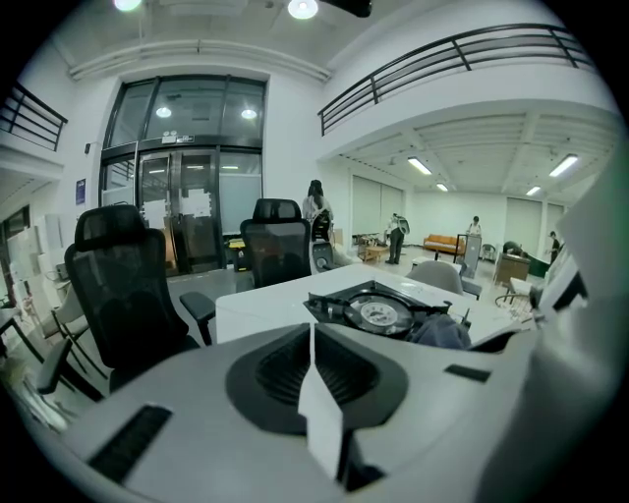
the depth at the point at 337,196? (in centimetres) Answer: around 355.2 centimetres
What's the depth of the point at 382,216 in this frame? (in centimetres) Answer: around 477.0 centimetres
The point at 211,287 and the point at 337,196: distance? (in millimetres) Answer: around 3307 millimetres
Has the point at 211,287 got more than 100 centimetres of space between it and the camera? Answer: yes
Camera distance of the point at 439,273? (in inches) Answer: around 26.9 inches
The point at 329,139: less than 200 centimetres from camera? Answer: no
